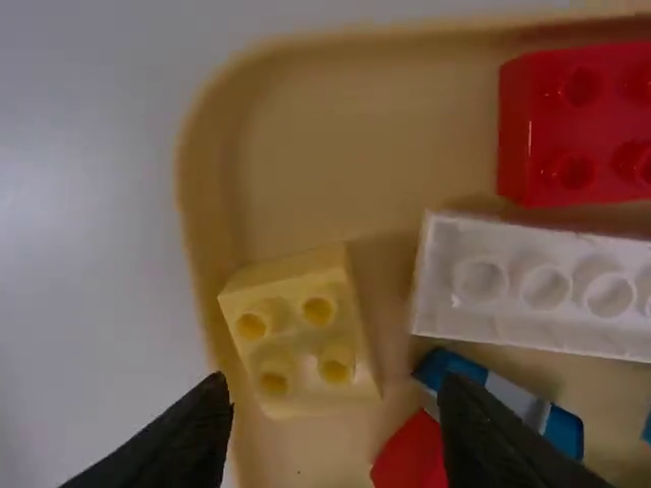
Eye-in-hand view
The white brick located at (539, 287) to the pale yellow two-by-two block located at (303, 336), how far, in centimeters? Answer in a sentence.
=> From the white brick located at (539, 287) to the pale yellow two-by-two block located at (303, 336) it is 6.1 centimeters.
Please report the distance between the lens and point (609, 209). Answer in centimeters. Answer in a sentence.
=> The camera sees point (609, 209) at a depth of 10.5 centimeters.
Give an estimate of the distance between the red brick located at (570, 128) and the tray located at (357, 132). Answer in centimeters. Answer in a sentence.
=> In the real scene, the red brick located at (570, 128) and the tray located at (357, 132) are separated by 4.8 centimeters, point to point.
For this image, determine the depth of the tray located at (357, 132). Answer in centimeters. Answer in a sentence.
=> The range from the camera to the tray located at (357, 132) is 10.3 centimeters.
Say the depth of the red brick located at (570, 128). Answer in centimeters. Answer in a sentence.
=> The image puts the red brick located at (570, 128) at a depth of 8.4 centimeters.
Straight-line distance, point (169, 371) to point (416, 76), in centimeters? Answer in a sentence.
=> The real-world distance between point (169, 371) and point (416, 76) is approximately 11.5 centimeters.
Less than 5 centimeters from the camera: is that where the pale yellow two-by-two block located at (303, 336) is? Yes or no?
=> no
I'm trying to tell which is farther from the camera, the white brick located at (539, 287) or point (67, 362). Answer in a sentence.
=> Checking the white brick located at (539, 287) against point (67, 362), the farther from the camera turns out to be point (67, 362).
